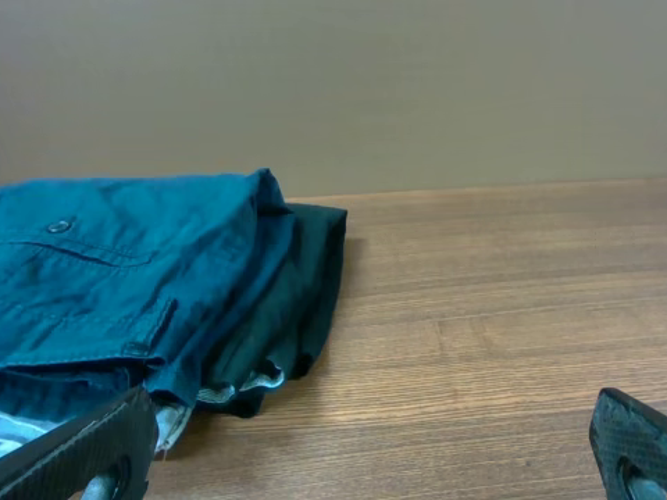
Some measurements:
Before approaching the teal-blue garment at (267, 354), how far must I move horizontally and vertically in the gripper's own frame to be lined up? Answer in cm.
left by 6.9 cm / down by 11.2 cm
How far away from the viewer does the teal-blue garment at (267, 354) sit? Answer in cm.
about 28.5 cm
